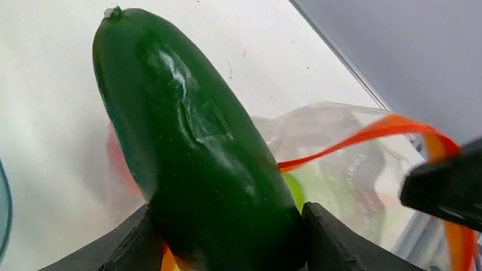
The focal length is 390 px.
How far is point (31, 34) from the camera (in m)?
0.385
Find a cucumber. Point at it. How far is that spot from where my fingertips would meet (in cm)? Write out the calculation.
Where the fingertips would meet: pixel (238, 214), depth ≈ 14.9 cm
Cucumber: pixel (203, 165), depth ≈ 10.6 cm
Ahead = object depth - fingertip depth = 10.6 - 14.9 = -4.3 cm
Right of the fingertips ≈ -0.9 cm
Down from the fingertips ≈ -1.9 cm
Total distance = √(ahead² + right² + down²) = √((-4.3)² + (-0.9)² + (-1.9)²) = 4.8 cm
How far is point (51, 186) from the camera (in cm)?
34.4
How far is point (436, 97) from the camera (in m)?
0.597
